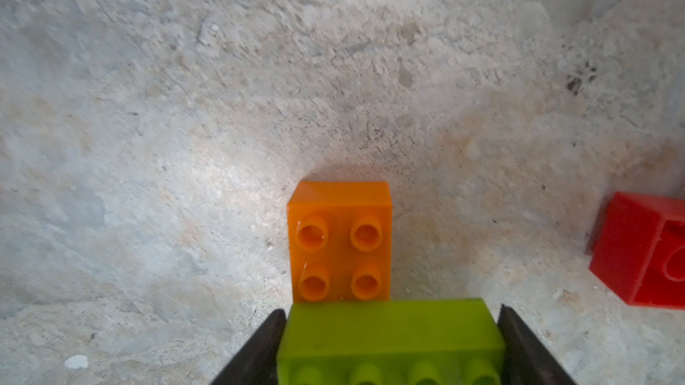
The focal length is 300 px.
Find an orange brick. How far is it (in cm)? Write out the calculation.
Location: (338, 214)
Edges: (289, 241), (391, 241)
Size in the image = 391 - 289 = 102 px
Real size ≈ 2.9 cm
Depth = focal length · real size / size in the image = 300 · 2.9 / 102 = 8.5 cm
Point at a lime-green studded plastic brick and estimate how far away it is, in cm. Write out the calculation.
Location: (359, 350)
Edges: (278, 350), (504, 350)
Size in the image = 504 - 278 = 226 px
Real size ≈ 5.7 cm
Depth = focal length · real size / size in the image = 300 · 5.7 / 226 = 7.6 cm
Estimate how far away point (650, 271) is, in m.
0.095
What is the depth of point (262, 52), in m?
0.088
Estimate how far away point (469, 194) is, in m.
0.102
